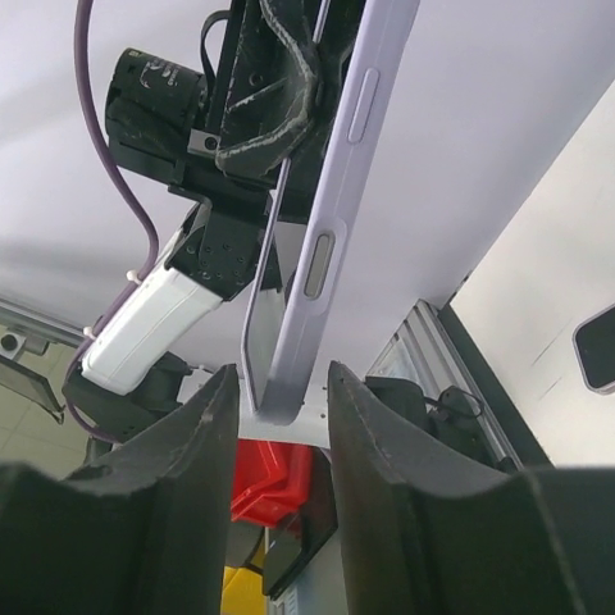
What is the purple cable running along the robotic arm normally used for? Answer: Carrying power or signals.
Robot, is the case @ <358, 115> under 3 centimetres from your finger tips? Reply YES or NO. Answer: NO
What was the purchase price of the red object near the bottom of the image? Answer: The purchase price of the red object cannot be determined from the photo.
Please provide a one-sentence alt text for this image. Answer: A dark two-fingered gripper holds the edge of a pale lavender frame, with a black and white robotic arm behind it.
